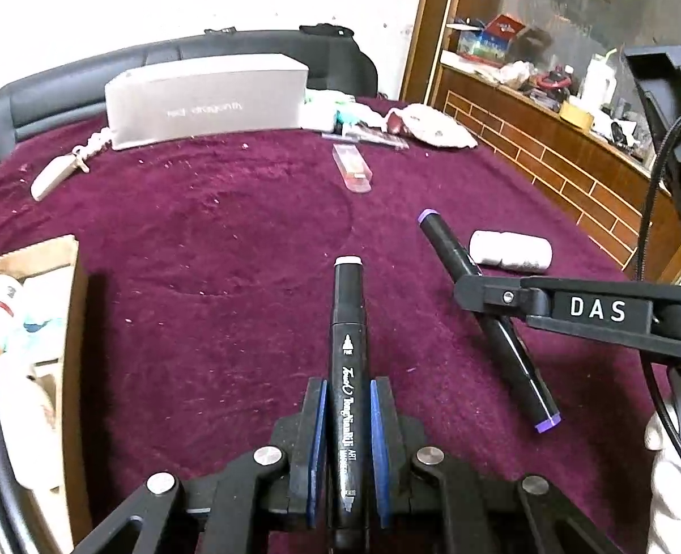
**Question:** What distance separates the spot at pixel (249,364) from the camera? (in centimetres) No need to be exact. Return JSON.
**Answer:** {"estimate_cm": 20}

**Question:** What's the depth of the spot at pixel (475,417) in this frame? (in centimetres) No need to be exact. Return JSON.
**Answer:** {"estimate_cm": 19}

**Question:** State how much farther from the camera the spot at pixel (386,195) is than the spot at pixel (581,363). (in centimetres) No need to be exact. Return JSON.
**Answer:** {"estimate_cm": 14}

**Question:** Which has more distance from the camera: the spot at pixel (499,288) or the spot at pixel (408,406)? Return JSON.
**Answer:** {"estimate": "spot at pixel (408,406)"}

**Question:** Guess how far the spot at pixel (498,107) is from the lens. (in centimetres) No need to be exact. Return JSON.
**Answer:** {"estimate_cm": 104}

